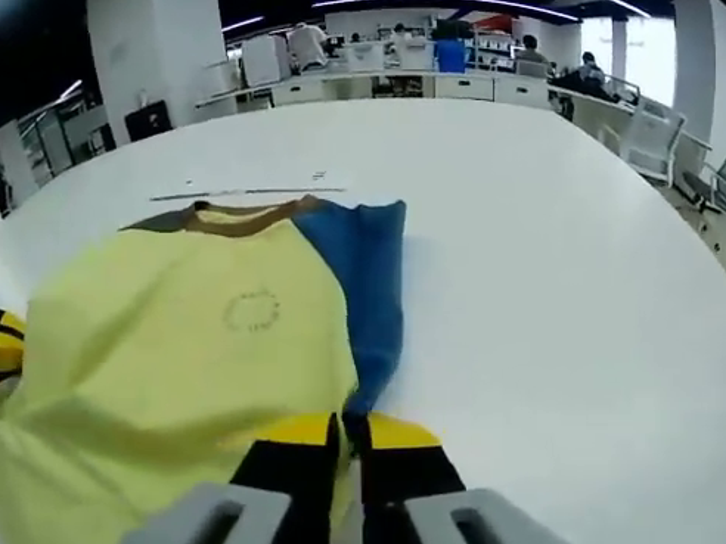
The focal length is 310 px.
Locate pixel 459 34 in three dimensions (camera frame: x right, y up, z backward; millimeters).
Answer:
(1816, 4215, -4159)

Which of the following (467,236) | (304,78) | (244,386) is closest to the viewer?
(244,386)

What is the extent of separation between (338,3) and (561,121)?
6291 millimetres

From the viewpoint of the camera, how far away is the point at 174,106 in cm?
198.9

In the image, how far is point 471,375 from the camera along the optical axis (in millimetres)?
137

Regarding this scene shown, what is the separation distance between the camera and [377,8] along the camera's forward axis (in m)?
4.41

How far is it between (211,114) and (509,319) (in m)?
3.09

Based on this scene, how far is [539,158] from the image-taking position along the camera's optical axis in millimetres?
359

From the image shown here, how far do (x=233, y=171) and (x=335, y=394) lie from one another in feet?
1.20

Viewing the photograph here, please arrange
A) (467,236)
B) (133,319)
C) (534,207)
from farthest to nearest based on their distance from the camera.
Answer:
1. (534,207)
2. (467,236)
3. (133,319)

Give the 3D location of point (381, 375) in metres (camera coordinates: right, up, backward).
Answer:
(0.008, -0.045, -0.131)

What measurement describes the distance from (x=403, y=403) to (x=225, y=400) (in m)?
0.08

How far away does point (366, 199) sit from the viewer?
28.1 cm

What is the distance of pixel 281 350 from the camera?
0.14 metres

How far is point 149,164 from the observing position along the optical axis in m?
0.54

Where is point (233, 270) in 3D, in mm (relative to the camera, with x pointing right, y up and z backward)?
(-89, 1, -201)

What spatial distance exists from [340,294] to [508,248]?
129 mm

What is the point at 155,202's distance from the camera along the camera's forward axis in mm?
344

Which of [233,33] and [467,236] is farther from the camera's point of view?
[233,33]

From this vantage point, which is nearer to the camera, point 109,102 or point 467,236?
point 467,236

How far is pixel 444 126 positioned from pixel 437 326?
0.45 meters

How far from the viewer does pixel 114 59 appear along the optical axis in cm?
164.1

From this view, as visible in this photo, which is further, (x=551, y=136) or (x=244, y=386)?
(x=551, y=136)
